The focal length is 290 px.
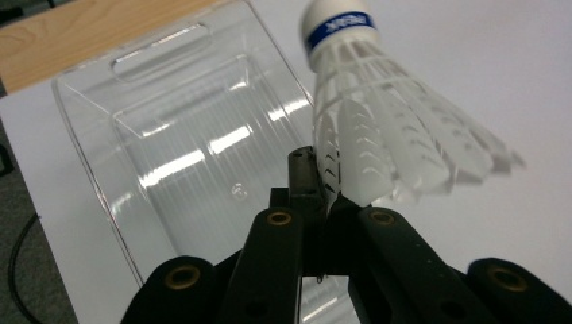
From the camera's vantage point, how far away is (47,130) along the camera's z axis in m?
0.270

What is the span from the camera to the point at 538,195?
289 millimetres

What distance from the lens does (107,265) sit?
25.0 cm

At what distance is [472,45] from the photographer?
12.61 inches

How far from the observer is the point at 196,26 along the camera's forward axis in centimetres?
30.3

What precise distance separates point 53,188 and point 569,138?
51.0 cm

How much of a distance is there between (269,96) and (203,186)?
0.108 meters

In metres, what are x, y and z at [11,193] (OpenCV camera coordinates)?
(-0.771, 0.088, 0.816)

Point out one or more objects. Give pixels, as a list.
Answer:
- white feathered shuttlecock (377, 127)
- clear ribbed plastic tray (182, 147)

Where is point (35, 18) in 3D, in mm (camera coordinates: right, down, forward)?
(-270, -156, 314)

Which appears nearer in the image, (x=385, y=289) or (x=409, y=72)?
(x=385, y=289)

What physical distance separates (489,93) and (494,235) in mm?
147

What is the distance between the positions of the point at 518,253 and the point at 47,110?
0.465 m

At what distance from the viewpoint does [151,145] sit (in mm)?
274

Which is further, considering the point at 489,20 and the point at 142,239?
the point at 489,20

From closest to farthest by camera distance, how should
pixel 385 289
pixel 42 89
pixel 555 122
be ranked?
1. pixel 385 289
2. pixel 42 89
3. pixel 555 122

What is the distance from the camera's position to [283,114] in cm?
28.9

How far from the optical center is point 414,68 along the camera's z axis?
12.18 inches
